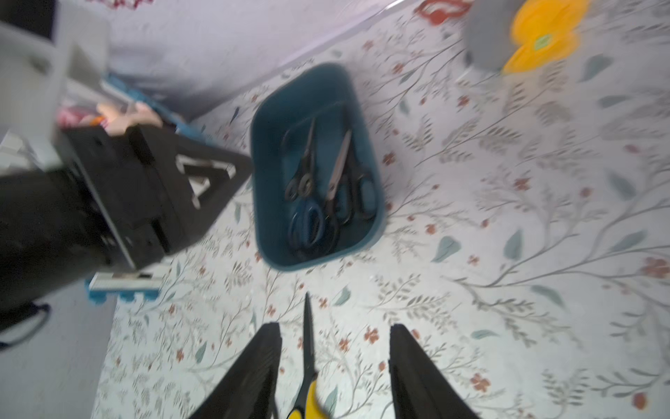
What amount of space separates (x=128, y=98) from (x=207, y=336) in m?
0.426

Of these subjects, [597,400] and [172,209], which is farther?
[597,400]

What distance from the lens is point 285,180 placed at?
0.388 meters

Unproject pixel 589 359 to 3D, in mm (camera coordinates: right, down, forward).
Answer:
(208, 116, 188)

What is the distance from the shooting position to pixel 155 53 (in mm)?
458

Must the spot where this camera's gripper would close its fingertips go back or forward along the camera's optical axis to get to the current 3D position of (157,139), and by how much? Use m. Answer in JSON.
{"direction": "forward", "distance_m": 0.035}

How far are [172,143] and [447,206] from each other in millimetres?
261

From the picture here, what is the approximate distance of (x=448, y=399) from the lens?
0.060 m

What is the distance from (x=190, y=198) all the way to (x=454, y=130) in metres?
0.286

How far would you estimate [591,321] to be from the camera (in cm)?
19.3

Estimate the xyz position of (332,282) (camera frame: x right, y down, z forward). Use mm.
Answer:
(1, 93, 302)

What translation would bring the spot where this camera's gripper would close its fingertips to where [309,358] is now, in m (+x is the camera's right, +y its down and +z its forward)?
(-0.028, 0.123, 0.189)

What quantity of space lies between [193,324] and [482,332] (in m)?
0.418

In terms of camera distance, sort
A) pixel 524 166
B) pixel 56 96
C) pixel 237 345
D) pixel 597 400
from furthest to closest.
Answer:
1. pixel 237 345
2. pixel 524 166
3. pixel 597 400
4. pixel 56 96

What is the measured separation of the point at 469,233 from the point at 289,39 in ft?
1.491

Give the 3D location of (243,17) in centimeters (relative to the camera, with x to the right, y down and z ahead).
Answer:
(-16.0, -31.6, 42.2)

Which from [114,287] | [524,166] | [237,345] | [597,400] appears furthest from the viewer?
[114,287]

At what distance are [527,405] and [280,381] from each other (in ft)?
0.843

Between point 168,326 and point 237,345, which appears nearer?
point 237,345

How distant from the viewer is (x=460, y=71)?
0.299m

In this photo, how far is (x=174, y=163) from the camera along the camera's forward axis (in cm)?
13.7

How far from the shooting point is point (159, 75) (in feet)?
1.627

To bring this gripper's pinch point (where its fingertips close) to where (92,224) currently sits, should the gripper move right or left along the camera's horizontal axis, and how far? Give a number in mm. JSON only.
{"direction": "left", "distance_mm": 119}

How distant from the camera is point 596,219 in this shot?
0.208 meters

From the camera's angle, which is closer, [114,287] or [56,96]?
[56,96]

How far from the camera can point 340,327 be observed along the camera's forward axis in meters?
0.283

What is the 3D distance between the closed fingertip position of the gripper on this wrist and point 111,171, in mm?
126
